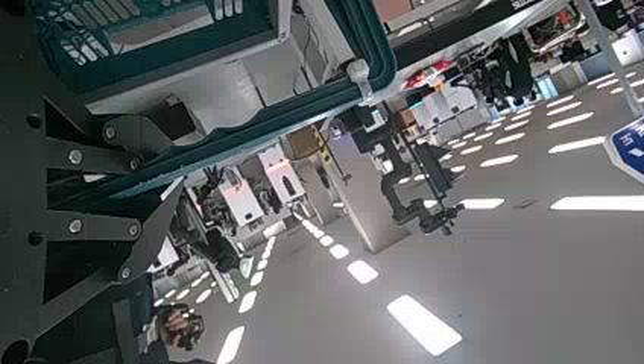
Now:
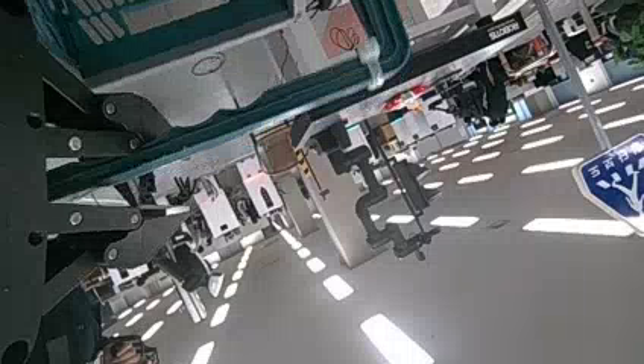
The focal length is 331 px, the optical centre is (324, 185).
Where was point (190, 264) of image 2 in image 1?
[222, 247]
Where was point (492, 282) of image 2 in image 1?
[519, 261]
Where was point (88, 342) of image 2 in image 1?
[146, 306]
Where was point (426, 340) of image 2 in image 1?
[452, 319]
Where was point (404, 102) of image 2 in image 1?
[426, 78]
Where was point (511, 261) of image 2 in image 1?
[538, 240]
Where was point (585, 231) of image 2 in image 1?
[618, 207]
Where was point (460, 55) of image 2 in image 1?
[481, 28]
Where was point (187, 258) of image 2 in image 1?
[218, 242]
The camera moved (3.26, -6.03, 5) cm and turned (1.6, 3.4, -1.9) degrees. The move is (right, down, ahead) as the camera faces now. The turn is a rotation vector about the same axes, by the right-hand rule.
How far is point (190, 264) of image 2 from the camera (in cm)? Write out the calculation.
Same point in image 1: (222, 247)
Lens distortion: small
With the camera's turn undone = (222, 247) rotated by (-1.6, -3.4, 1.9) degrees = (197, 254)
Parallax in y = 254 - 264 = -10 px
Pixels from centre = 254 - 185 = 69 px
Depth = (focal length * move down - pixels from centre * move ahead) / parallax = (331 * (-6.03) - 69 * 5) / (-10) = (-1995.93 - 345) / (-10) = -2340.93 / (-10) = 234.1 cm
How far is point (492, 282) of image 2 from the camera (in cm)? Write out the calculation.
Same point in image 1: (519, 261)
Lens distortion: small
With the camera's turn undone = (519, 261) rotated by (-1.6, -3.4, 1.9) degrees = (492, 274)
Parallax in y = 274 - 282 = -8 px, too small to triangulate
Depth ~ 319.3 cm
